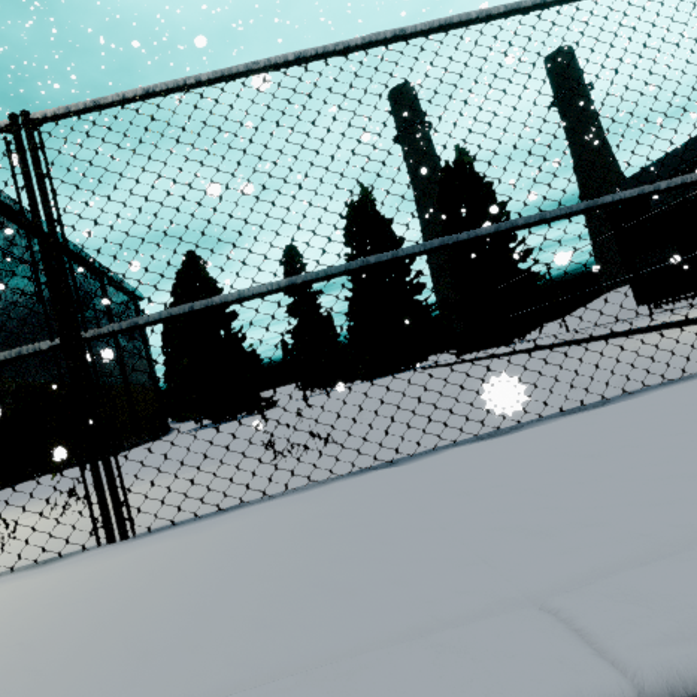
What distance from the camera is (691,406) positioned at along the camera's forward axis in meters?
2.80

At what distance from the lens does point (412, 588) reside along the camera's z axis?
4.65ft

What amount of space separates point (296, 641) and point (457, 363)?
2098 centimetres

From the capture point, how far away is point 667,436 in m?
2.35

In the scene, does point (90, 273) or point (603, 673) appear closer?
point (603, 673)

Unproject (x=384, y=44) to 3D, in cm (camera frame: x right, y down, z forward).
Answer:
(24, -223, 354)

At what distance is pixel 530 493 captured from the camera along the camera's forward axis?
2.00m

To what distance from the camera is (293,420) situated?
529 inches

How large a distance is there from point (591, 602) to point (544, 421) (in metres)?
2.39

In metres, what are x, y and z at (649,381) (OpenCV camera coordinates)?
(2.27, 0.25, 3.89)

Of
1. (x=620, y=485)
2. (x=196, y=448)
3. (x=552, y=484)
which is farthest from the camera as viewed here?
(x=196, y=448)

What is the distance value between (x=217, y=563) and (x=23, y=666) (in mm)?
765

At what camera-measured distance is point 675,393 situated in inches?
127

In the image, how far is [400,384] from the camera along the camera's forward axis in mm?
17485

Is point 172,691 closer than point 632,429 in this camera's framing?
Yes

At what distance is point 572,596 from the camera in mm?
1153

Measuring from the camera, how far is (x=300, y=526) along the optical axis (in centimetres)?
235

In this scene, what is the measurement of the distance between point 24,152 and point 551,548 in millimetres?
3818

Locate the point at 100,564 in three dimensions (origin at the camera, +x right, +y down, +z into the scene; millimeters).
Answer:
(-1393, 1214, 2546)

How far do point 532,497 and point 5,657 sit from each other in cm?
205

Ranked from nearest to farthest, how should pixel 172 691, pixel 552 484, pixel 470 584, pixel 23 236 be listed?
1. pixel 172 691
2. pixel 470 584
3. pixel 552 484
4. pixel 23 236

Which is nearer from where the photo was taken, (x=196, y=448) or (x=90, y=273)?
(x=196, y=448)

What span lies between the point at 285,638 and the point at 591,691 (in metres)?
0.76
